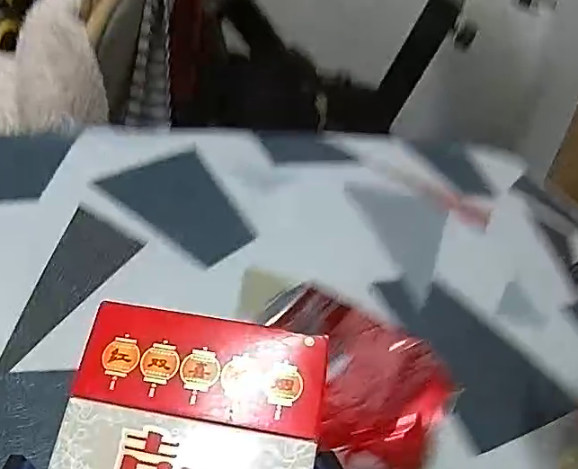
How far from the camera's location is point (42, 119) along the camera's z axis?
53.0 cm

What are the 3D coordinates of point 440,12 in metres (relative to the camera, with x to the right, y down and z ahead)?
(0.290, -0.408, 0.934)

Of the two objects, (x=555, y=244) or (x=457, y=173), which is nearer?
(x=555, y=244)

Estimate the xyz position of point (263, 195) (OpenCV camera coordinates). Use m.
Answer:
(-0.019, -0.031, 0.434)

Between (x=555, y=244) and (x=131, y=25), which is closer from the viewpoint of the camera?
(x=555, y=244)

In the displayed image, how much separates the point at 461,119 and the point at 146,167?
1.008 meters

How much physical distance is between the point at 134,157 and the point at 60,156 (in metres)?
0.060

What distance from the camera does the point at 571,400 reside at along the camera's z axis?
33.2 centimetres

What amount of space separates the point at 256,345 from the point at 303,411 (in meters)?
0.018

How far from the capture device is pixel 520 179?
0.642 meters

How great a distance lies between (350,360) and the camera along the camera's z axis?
25.4cm

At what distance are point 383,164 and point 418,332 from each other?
24.2 cm

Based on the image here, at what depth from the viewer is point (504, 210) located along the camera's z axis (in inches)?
21.38

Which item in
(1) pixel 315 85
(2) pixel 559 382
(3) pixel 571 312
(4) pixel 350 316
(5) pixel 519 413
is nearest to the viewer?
(4) pixel 350 316

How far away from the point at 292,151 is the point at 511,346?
0.867 feet

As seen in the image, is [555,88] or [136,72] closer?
[136,72]

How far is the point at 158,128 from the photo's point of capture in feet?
2.343

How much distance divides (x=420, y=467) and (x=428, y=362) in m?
0.055

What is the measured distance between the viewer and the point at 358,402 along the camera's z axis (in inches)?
9.20

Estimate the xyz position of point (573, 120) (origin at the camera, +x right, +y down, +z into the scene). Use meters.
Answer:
(0.407, -0.170, 0.699)

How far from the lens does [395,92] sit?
40.72 inches

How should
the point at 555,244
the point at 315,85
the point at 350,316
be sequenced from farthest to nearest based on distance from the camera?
the point at 315,85 > the point at 555,244 > the point at 350,316

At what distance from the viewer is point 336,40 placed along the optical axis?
127.7 cm
